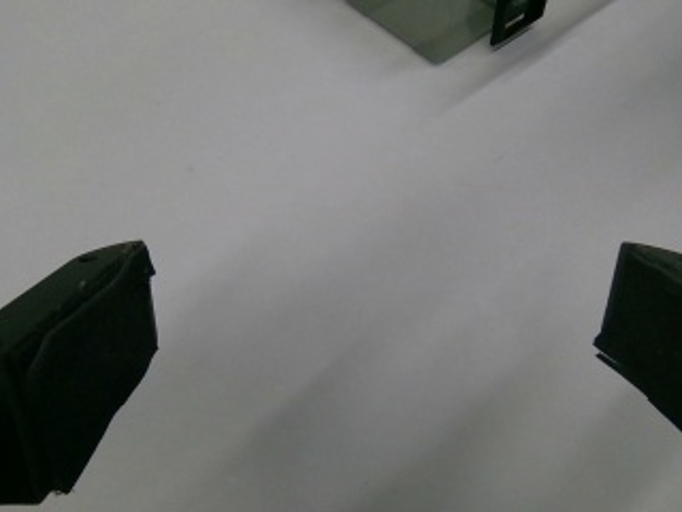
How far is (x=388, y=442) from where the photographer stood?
12.2 centimetres

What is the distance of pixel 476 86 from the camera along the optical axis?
0.599 feet

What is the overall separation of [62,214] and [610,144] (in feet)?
0.652

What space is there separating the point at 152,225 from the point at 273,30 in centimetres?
10.8

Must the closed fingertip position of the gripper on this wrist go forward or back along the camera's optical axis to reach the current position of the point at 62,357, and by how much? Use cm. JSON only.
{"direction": "back", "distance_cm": 4.6}

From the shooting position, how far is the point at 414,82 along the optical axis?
0.611ft

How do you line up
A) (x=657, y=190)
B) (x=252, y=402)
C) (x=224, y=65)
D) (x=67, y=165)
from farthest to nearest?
(x=224, y=65) → (x=67, y=165) → (x=657, y=190) → (x=252, y=402)

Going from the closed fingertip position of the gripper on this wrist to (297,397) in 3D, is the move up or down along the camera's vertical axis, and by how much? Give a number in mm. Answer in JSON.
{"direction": "down", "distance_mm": 38}

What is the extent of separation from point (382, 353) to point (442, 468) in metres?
0.034

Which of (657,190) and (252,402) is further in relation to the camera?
(657,190)

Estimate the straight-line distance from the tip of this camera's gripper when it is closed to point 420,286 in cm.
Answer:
3.5

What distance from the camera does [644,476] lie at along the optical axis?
0.113 m

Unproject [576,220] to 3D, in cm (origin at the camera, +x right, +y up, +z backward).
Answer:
(7.7, 1.2, -15.0)

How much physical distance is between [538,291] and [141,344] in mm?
111

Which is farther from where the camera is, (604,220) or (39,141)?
(39,141)

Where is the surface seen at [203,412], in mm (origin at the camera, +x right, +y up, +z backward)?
(-38, -44, -130)

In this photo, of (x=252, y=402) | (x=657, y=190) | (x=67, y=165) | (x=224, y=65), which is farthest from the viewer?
(x=224, y=65)

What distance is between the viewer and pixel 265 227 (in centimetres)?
15.8

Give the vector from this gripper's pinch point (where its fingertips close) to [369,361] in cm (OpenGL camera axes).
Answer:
(-0.3, -2.8, -2.2)

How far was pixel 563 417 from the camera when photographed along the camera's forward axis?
0.400 feet

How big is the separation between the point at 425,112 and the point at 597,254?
0.081 m

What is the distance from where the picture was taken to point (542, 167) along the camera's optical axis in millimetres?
161

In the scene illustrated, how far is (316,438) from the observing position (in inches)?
4.89

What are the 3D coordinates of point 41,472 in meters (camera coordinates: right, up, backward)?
(-0.041, -0.030, -0.063)

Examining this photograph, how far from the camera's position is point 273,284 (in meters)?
0.147

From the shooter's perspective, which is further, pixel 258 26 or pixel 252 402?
pixel 258 26

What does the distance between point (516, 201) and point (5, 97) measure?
216mm
